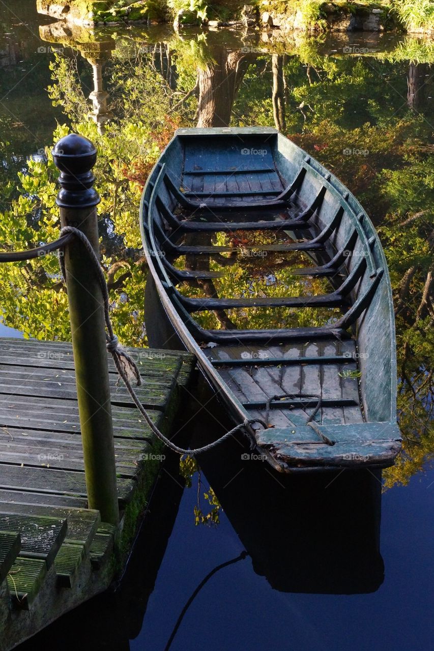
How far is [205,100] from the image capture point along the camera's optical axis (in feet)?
42.6

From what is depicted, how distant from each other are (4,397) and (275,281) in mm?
3407

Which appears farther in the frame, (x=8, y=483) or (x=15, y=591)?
(x=8, y=483)

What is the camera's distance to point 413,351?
19.3 ft

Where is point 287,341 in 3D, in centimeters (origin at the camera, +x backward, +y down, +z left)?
(-500, 13, -56)

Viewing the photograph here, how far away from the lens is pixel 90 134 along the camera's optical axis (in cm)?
1192

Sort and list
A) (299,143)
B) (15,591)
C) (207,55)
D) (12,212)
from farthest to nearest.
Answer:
1. (207,55)
2. (299,143)
3. (12,212)
4. (15,591)

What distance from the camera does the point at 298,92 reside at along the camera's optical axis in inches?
632

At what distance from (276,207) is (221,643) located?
558cm

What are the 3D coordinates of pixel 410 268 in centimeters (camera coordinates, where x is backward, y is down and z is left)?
(-761, -69, -237)

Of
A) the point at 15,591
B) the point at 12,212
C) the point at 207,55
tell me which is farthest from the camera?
the point at 207,55

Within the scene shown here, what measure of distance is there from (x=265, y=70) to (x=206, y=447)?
16761 mm

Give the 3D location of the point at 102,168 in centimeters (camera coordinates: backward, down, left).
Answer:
(-1039, -262, 191)

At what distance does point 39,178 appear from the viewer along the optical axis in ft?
32.5

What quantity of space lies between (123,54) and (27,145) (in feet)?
23.2

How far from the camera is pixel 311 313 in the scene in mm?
5914

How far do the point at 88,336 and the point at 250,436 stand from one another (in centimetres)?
140

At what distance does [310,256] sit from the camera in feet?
23.8

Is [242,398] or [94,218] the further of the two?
[242,398]

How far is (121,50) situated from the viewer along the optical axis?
1773cm

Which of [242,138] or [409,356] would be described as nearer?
[409,356]

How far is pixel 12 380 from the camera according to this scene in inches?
175

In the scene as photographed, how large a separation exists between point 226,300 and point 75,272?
3.06 meters
